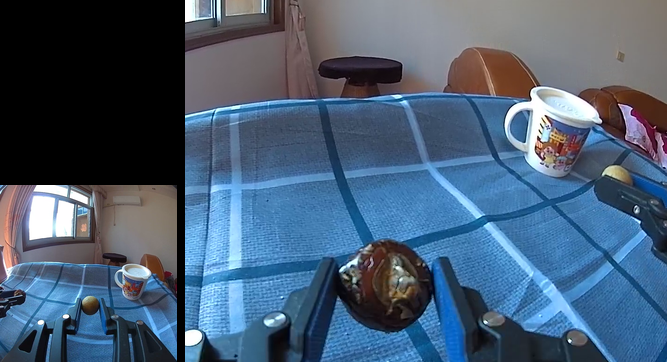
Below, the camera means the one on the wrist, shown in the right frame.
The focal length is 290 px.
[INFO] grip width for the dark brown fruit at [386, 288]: 1.4 inches
